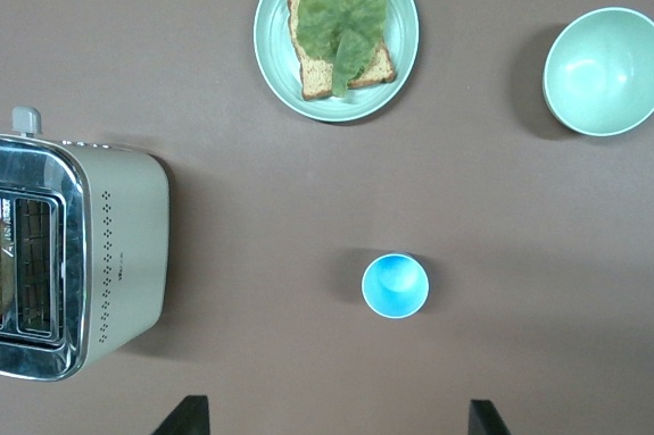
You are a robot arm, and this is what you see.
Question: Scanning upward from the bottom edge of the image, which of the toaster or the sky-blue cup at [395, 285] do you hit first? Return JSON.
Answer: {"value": "the sky-blue cup"}

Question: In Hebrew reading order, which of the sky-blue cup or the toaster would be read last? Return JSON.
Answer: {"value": "the toaster"}

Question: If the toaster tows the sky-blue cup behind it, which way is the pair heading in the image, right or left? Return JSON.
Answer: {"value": "left"}

